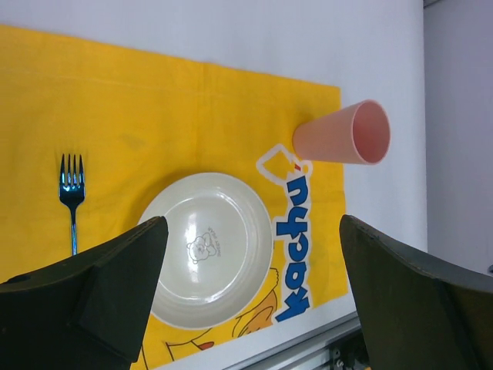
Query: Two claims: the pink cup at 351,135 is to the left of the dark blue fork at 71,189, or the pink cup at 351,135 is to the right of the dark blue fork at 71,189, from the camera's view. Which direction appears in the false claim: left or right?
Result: left
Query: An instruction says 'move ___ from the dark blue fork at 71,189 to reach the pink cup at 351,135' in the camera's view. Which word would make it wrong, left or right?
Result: left
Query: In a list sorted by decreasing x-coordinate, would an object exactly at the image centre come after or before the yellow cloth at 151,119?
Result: before
